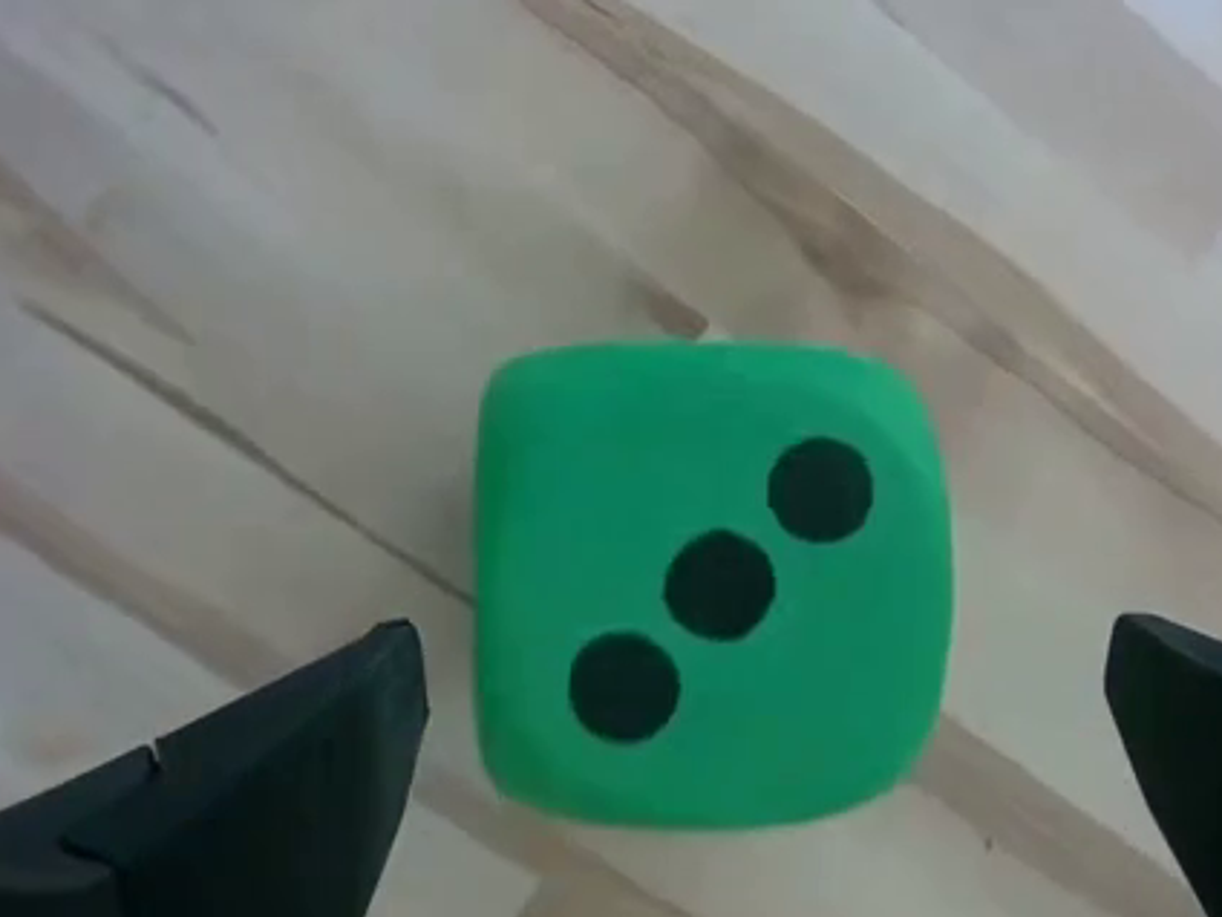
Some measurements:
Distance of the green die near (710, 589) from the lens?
5.8 inches.

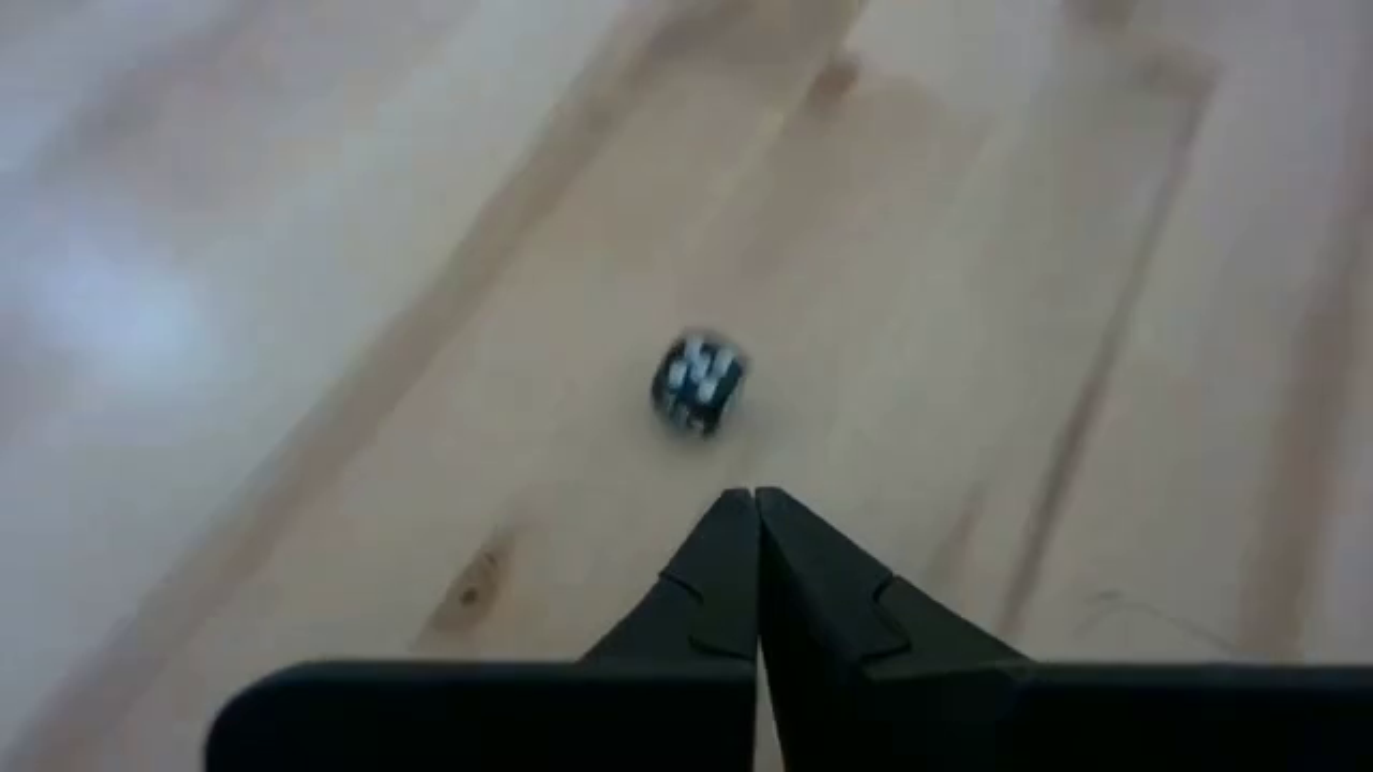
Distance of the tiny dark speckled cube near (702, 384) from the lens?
4.9 inches.

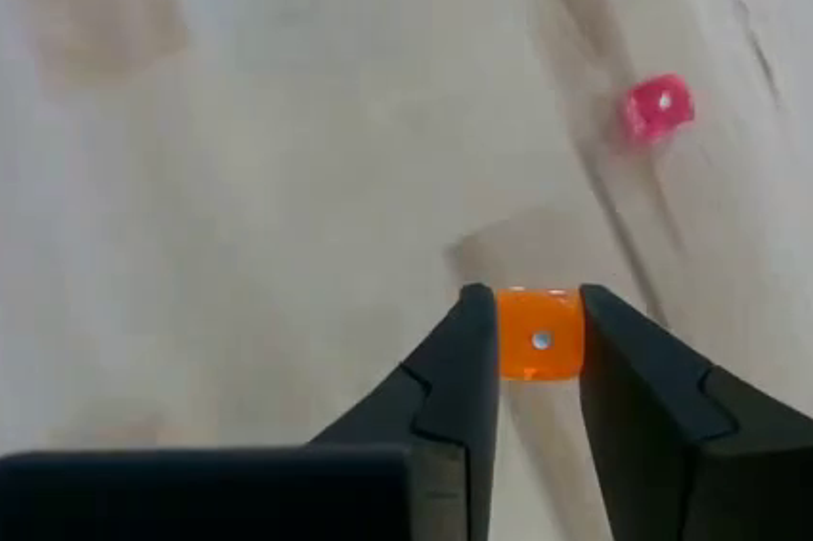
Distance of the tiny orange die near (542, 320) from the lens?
3.9 inches.

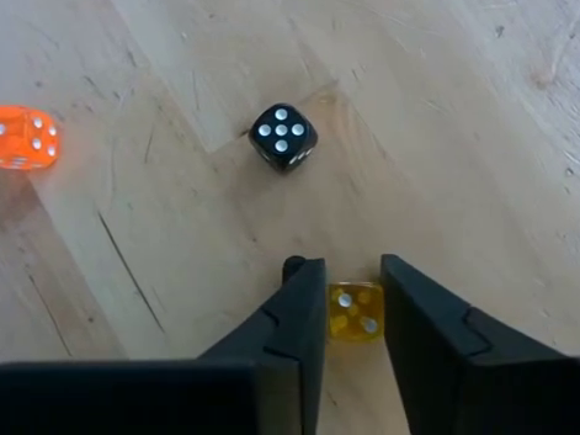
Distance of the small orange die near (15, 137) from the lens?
4.0 inches.

